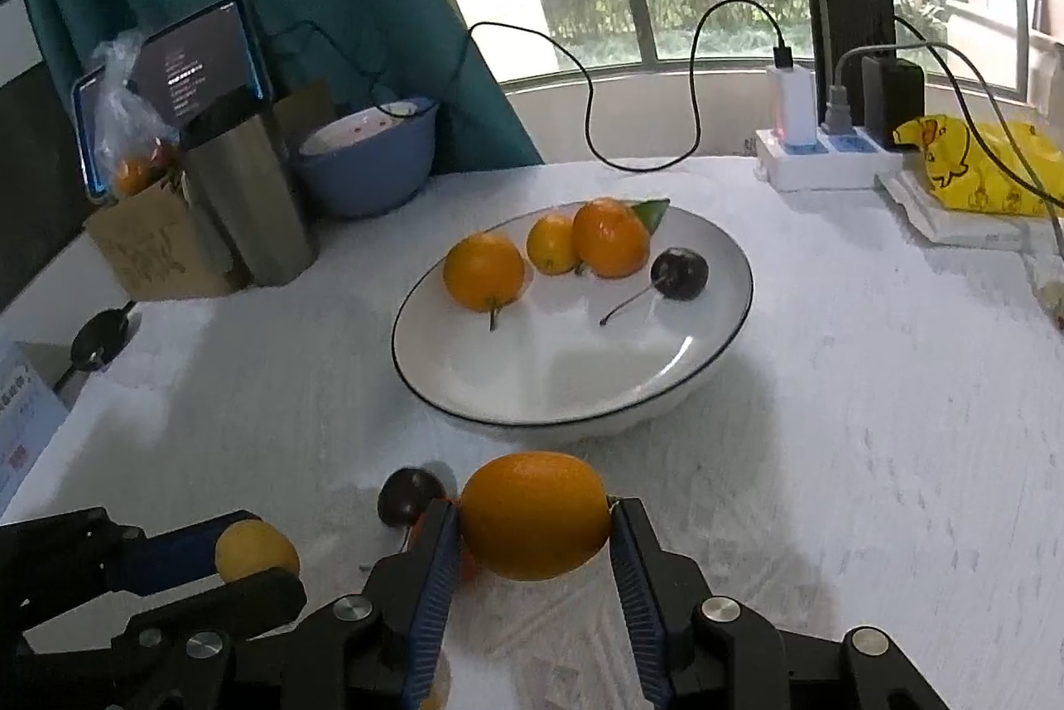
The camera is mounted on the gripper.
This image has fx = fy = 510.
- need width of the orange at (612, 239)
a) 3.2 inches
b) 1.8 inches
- b
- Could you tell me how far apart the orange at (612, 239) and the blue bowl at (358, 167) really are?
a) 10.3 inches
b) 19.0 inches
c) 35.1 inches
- a
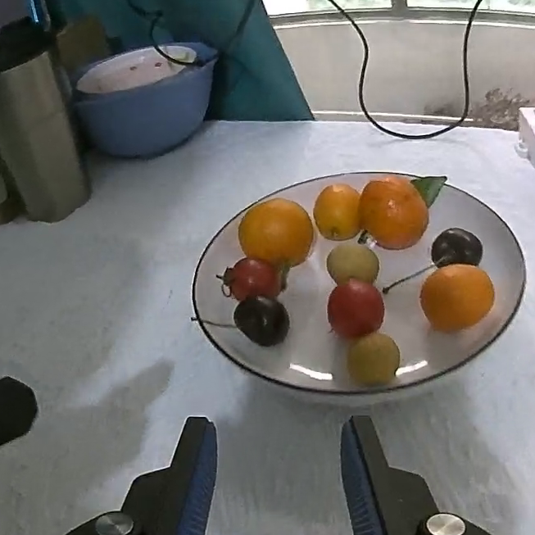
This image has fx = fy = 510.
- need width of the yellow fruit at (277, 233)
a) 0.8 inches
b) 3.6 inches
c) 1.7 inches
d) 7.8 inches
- c
